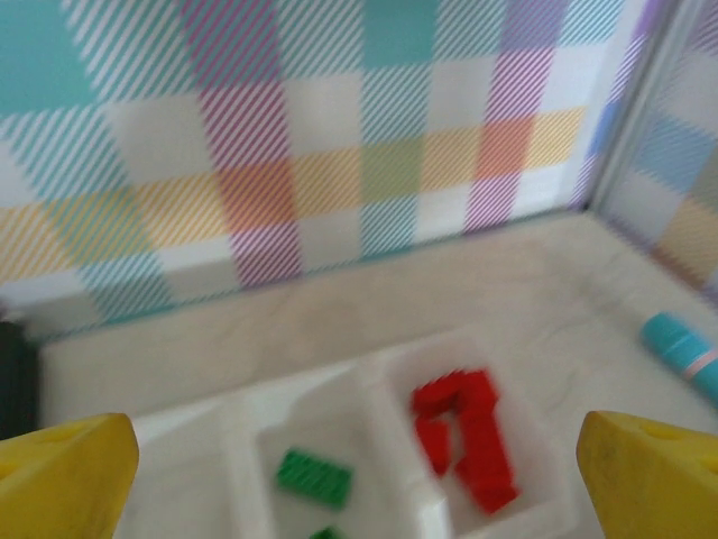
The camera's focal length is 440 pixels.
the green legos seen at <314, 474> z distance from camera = 38.3 cm
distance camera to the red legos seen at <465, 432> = 39.1 cm
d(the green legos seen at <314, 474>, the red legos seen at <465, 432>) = 13.8 cm
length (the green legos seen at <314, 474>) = 6.5 cm
